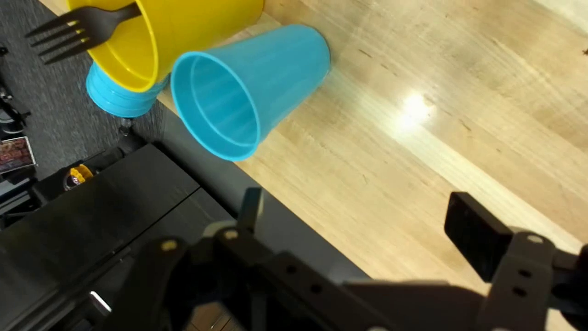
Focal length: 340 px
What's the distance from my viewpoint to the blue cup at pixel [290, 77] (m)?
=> It's about 0.225 metres away.
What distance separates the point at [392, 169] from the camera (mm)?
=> The point at [392, 169] sits about 310 millimetres away.
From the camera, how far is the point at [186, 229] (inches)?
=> Around 83.6 inches.
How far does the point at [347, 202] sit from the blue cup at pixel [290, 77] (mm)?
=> About 183 millimetres, straight-line.
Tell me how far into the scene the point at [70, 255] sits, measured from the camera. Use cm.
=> About 174.7 centimetres.
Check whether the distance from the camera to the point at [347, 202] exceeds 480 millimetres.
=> No.
